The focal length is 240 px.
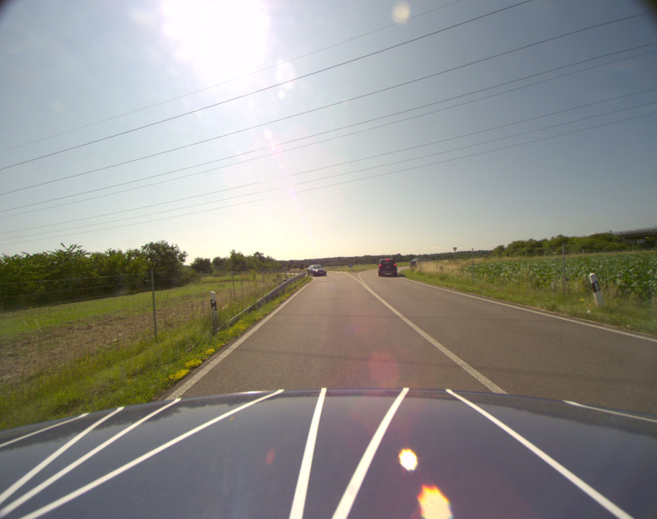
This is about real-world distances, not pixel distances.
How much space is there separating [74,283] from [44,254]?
4.18 metres

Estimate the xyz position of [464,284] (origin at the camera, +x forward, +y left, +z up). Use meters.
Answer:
(13.34, -7.43, -1.41)

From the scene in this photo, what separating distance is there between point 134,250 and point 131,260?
5.57m

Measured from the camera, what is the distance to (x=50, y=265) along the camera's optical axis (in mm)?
23805

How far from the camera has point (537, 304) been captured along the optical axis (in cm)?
827

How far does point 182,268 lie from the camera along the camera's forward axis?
4498 centimetres

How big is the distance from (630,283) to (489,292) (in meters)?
4.46

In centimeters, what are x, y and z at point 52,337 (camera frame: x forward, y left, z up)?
(1118, 1304, -370)

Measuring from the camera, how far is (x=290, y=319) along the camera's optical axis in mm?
7576

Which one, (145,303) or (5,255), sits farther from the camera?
(5,255)

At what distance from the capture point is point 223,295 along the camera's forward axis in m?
22.6

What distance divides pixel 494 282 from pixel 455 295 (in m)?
6.27

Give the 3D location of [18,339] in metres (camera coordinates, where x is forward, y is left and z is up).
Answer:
(11.08, 14.58, -3.77)

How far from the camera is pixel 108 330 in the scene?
11.7m

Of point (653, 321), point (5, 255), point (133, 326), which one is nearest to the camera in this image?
point (653, 321)

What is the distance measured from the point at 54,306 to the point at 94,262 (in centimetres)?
766

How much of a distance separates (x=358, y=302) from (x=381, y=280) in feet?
33.6

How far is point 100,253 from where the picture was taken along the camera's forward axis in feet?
104

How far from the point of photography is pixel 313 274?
30874mm

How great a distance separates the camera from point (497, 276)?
1667 centimetres

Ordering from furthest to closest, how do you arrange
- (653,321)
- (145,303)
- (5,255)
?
(5,255)
(145,303)
(653,321)

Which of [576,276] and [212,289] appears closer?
[576,276]

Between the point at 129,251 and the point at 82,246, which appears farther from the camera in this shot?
the point at 129,251
